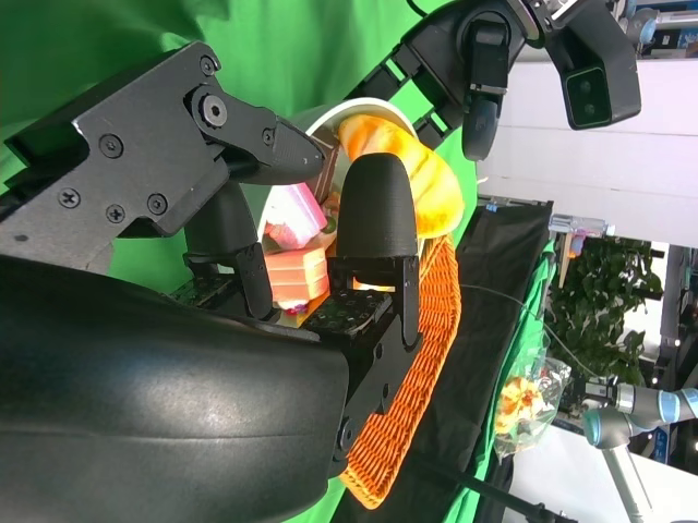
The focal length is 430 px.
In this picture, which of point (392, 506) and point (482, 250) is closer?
point (392, 506)

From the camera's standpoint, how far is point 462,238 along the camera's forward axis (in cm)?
127.1

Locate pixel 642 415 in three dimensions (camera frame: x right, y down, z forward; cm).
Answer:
(73.7, 39.8, 107.2)

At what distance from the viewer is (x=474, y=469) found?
2.970ft

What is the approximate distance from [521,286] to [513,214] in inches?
10.33

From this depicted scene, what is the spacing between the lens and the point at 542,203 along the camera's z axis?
1297 millimetres

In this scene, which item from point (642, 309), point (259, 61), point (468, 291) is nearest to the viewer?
point (259, 61)

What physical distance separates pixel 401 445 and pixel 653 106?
2340 mm

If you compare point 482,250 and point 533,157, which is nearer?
point 482,250

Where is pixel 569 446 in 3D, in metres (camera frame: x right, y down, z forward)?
(0.911, 0.789, 1.780)

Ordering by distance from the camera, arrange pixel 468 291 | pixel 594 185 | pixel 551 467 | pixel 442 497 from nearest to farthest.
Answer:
1. pixel 442 497
2. pixel 468 291
3. pixel 551 467
4. pixel 594 185

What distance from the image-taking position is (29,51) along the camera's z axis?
19.0 cm

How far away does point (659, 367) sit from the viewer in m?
4.77

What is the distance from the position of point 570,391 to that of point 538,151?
1.82m

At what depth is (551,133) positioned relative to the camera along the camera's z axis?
243.8 cm

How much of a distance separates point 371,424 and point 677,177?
2525 millimetres

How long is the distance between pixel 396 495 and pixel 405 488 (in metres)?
0.02

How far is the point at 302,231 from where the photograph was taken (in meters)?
0.30

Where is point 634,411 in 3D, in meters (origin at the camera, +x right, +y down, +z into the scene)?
(0.716, 0.388, 1.076)

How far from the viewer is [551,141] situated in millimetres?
2471

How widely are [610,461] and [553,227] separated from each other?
0.81 metres

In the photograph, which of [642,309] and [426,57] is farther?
[642,309]

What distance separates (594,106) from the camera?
360 millimetres
